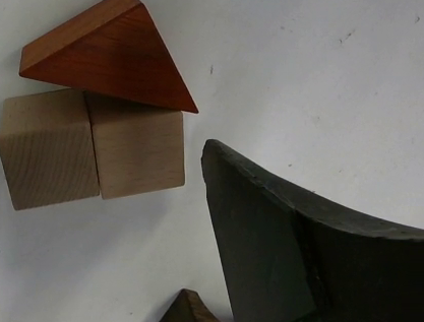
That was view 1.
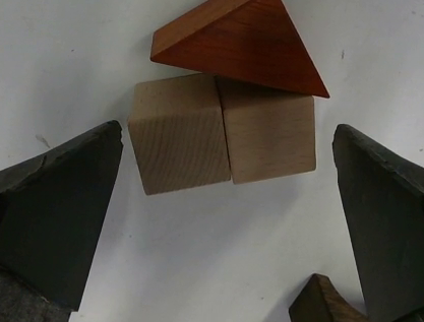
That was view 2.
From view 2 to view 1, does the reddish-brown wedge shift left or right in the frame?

Left

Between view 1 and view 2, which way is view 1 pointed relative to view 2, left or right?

Right

